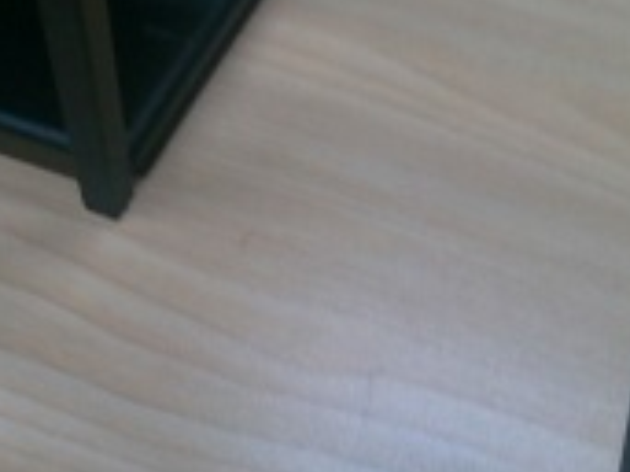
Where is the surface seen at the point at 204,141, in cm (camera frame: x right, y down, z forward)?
(-3.2, -2.6, 22.8)

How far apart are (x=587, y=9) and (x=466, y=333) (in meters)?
0.135

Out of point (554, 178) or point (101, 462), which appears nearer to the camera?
point (101, 462)

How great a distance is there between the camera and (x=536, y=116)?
0.806ft

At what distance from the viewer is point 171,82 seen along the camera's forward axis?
0.224 metres

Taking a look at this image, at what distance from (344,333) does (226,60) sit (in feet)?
0.334

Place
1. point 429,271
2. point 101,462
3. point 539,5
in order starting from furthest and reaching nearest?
point 539,5, point 429,271, point 101,462

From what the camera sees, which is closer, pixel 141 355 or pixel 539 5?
pixel 141 355

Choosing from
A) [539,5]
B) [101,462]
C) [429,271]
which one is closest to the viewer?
[101,462]

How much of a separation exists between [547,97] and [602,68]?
2.3cm

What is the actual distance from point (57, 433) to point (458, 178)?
0.126m

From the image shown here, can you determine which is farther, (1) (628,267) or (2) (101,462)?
(1) (628,267)

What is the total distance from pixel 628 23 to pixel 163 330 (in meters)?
0.182

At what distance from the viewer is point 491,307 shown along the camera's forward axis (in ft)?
0.667

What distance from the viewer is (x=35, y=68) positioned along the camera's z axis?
21.8cm

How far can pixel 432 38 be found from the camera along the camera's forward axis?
26.5 cm

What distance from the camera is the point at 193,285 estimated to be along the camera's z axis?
198mm

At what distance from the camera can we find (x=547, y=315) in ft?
0.667

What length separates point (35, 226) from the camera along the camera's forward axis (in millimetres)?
204

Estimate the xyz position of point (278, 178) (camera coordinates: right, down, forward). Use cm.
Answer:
(-1.1, -1.5, 22.2)

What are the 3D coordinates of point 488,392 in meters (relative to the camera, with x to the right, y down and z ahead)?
(0.039, 0.036, 0.189)

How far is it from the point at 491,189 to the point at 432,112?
3.2 cm

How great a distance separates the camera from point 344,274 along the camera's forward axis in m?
0.205
